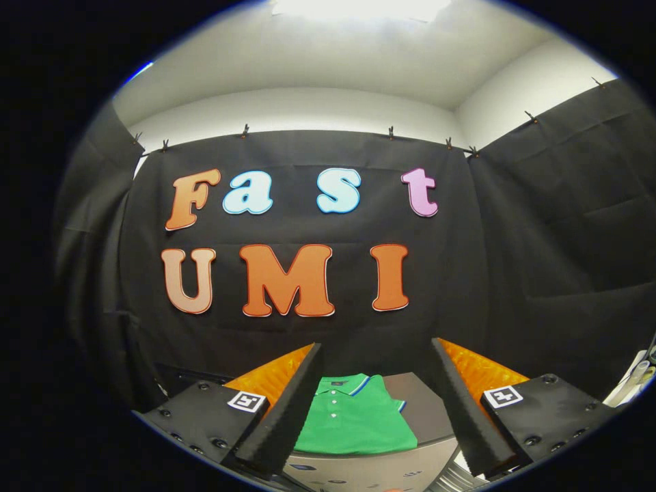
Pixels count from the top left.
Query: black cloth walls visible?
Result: yes
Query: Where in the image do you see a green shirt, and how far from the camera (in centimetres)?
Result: (353, 417), 34.2 centimeters
